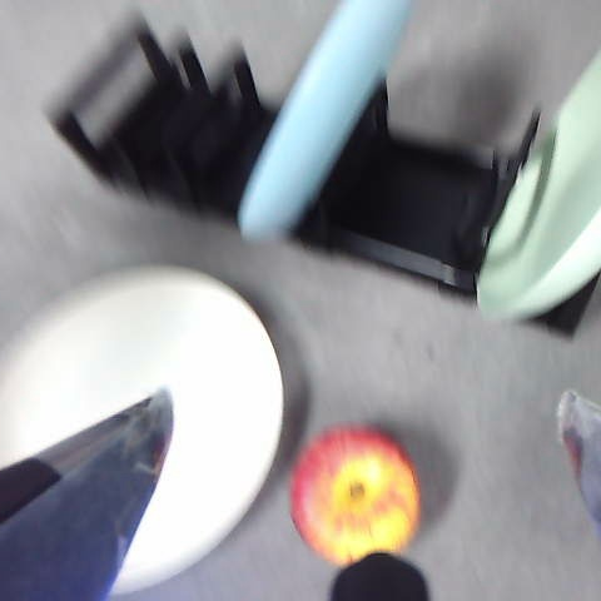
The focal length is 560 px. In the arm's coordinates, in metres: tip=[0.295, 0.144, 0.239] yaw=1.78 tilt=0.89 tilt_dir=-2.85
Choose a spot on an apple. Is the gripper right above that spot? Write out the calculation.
Apple: pixel (353, 482)
Going straight down, the gripper lands at: (403, 520)
Offset right in the picture ≈ -0.025 m
Offset up in the picture ≈ 0.018 m
Picture right, in the arm's axes = (cos(yaw), sin(yaw)) = (cos(1.78), sin(1.78)) = (-0.208, 0.978)
Picture up, in the arm's axes = (-sin(yaw), cos(yaw)) = (-0.978, -0.208)
Move = offset right × picture right + offset up × picture up = -0.025 × (-0.208, 0.978) + 0.018 × (-0.978, -0.208) = (-0.012, -0.028) m
Goal = tip + move = (0.295, 0.144) + (-0.012, -0.028) = (0.283, 0.116) m
Distance to move = √((-0.012)² + (-0.028)²) = 0.030 m
Lined up (within 0.02 m)? 0.030 ≥ 0.02, so no
